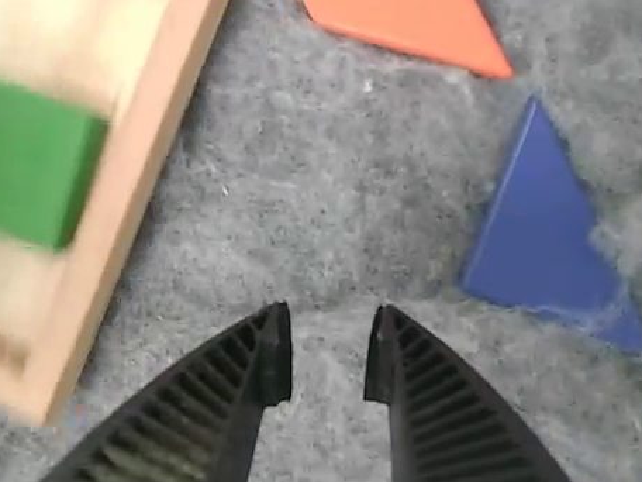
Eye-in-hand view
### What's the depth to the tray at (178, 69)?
~6.1 in.

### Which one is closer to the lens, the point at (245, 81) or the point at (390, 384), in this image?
The point at (390, 384).

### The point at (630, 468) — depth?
~6.1 in.

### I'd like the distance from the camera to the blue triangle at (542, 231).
~5.8 in.

